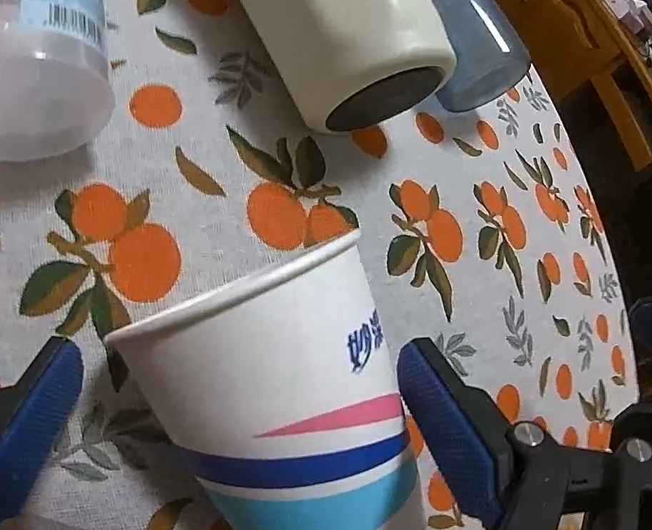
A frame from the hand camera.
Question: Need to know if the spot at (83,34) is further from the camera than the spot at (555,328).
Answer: No

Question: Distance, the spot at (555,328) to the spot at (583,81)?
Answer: 48.5 inches

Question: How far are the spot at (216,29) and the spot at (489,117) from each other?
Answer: 7.4 inches

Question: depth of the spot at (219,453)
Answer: 3.3 inches

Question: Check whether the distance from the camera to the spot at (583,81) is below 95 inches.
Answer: Yes

